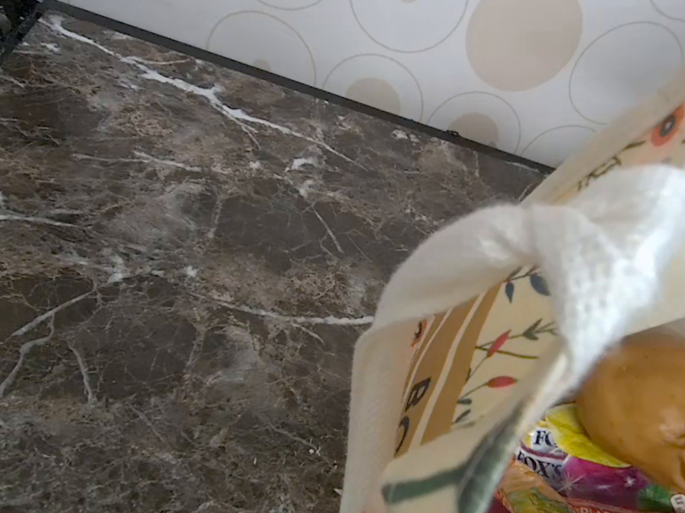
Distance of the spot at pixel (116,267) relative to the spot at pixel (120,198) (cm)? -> 5.4
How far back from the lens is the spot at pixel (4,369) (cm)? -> 30.5
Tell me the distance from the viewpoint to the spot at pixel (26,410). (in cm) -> 29.6
